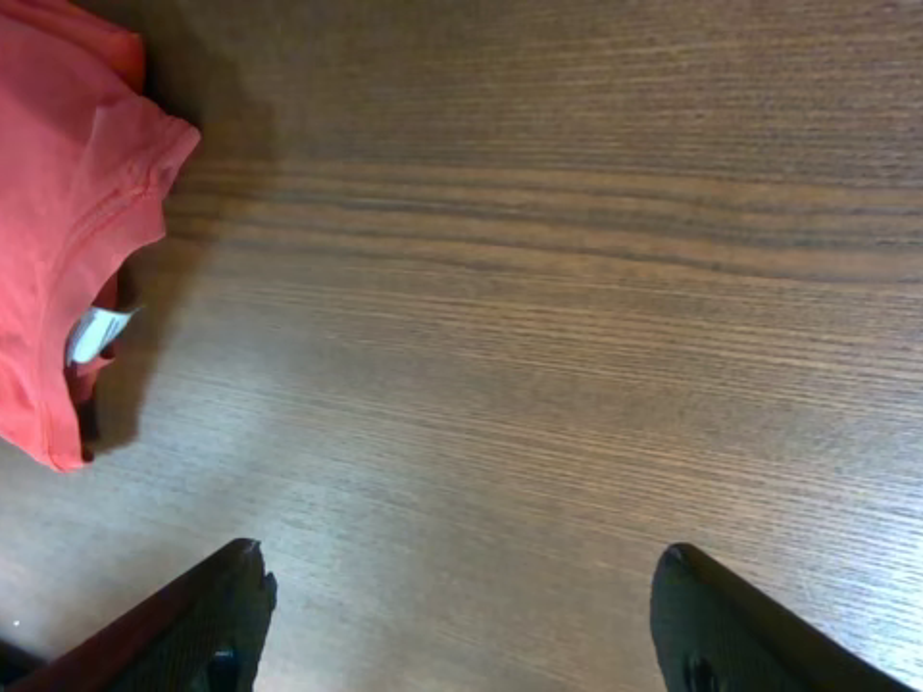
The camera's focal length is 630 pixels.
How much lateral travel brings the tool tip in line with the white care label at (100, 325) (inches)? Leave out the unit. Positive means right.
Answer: -6.8
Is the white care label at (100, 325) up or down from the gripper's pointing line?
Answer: down
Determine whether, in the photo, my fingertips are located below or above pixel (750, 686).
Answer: Above.
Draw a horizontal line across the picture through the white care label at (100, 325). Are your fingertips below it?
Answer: Yes.
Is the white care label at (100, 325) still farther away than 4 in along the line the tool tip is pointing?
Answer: Yes.
